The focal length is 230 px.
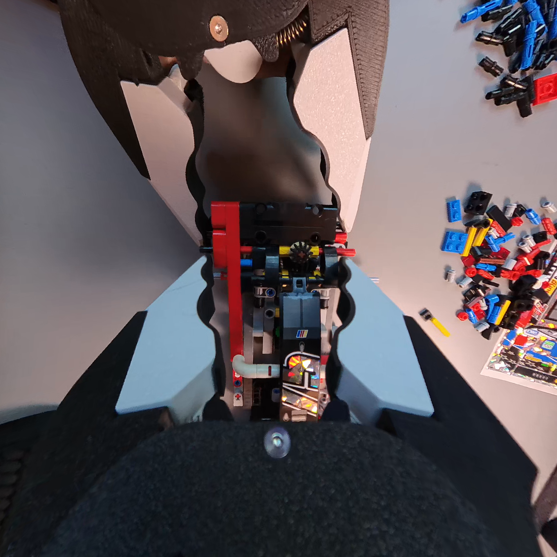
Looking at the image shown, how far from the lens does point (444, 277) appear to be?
0.200 m

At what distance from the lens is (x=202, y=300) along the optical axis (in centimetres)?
9.7

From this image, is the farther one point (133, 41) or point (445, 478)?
point (133, 41)

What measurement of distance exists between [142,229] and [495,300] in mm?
294

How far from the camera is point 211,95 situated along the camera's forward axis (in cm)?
15.8

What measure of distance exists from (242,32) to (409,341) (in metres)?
0.116

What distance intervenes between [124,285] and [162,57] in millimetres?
153

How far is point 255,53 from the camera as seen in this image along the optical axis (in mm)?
101

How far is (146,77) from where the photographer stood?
0.288ft

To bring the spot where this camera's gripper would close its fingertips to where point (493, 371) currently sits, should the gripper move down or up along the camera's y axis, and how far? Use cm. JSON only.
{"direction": "down", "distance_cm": 10.4}

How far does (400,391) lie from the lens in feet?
0.208

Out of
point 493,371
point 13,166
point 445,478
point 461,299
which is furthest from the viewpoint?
point 493,371

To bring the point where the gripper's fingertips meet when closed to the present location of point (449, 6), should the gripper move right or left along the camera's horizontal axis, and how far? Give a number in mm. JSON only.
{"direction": "right", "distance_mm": 112}

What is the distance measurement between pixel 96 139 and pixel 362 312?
20.4 centimetres

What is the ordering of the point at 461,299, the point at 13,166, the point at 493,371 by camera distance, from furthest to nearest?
the point at 493,371, the point at 461,299, the point at 13,166

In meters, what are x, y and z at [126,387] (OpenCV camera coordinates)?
(-0.041, 0.030, 0.064)

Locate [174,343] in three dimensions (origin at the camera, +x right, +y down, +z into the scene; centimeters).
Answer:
(-3.4, 2.1, 7.6)

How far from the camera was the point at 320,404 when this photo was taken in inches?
6.00

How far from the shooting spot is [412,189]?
7.12 inches

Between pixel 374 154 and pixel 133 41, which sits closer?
pixel 133 41

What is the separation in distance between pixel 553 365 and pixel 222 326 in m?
0.316

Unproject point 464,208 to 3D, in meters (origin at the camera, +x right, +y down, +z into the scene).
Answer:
(0.148, -0.056, 0.186)

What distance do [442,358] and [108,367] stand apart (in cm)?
10.1

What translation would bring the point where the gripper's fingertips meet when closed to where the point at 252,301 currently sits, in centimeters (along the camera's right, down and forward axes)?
(-2.0, 3.2, 2.4)

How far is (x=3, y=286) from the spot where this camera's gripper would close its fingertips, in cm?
21.6

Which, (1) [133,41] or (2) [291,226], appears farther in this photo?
(2) [291,226]

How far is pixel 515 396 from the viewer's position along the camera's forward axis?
0.235 m
